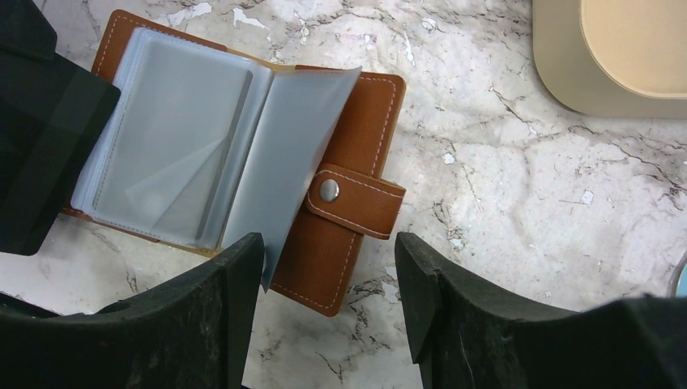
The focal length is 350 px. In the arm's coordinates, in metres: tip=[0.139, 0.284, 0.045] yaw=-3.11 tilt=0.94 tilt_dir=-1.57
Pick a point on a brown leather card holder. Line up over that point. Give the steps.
Brown leather card holder: at (334, 220)
Where the gripper would land: (330, 240)
Offset right in the image: about 0.001 m
Offset up in the image: about 0.008 m
Image right, in the arm's axes = (cos(yaw), sin(yaw)) = (cos(-3.11), sin(-3.11)) = (-1.000, -0.032)
Image up, in the arm's axes = (-sin(yaw), cos(yaw)) = (0.032, -1.000)
Move = offset right * image right + offset up * image up = 0.001 * (-1.000, -0.032) + 0.008 * (0.032, -1.000) = (-0.001, -0.008) m
New position = tip + move = (0.139, 0.284) + (-0.001, -0.008) = (0.138, 0.276) m
Length of the move = sqrt((-0.001)^2 + (-0.008)^2) = 0.008 m
Already lined up (within 0.02 m)? 0.008 < 0.02, so yes
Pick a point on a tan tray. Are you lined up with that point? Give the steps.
Tan tray: at (609, 42)
Where the gripper would land: (330, 240)
Offset right in the image: about 0.156 m
Offset up in the image: about 0.106 m
Image right, in the arm's axes = (cos(yaw), sin(yaw)) = (cos(-3.11), sin(-3.11)) = (-1.000, -0.032)
Image up, in the arm's axes = (-sin(yaw), cos(yaw)) = (0.032, -1.000)
Move = offset right * image right + offset up * image up = 0.156 * (-1.000, -0.032) + 0.106 * (0.032, -1.000) = (-0.153, -0.111) m
New position = tip + move = (0.139, 0.284) + (-0.153, -0.111) = (-0.014, 0.173) m
Length of the move = sqrt((-0.153)^2 + (-0.111)^2) = 0.189 m
Lined up (within 0.02 m)? 0.189 >= 0.02, so no
